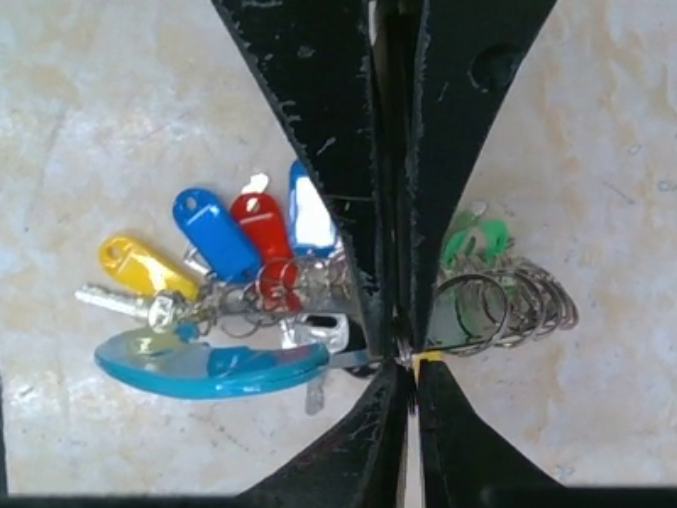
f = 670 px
Operator: How long is it, the blue tag seen at (224, 246)?
Robot: ~4.8 cm
Operator: Quick one: is the blue tag seen at (224, 246) under 1 cm wide? (Y/N)
Robot: N
Operator: How far off is the red-tagged key seen at (258, 215) from the blue tag seen at (224, 246)?
Robot: ~2.0 cm
